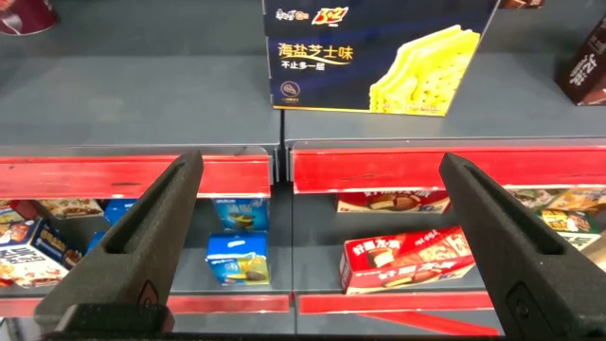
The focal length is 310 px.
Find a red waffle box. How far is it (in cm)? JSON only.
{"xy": [399, 260], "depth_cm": 51.2}
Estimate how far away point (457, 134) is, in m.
0.266
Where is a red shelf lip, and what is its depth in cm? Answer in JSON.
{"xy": [36, 176], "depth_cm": 26.6}
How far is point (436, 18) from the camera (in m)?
0.213
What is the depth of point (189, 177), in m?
0.108
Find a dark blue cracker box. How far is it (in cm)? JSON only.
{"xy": [237, 254], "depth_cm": 50.0}
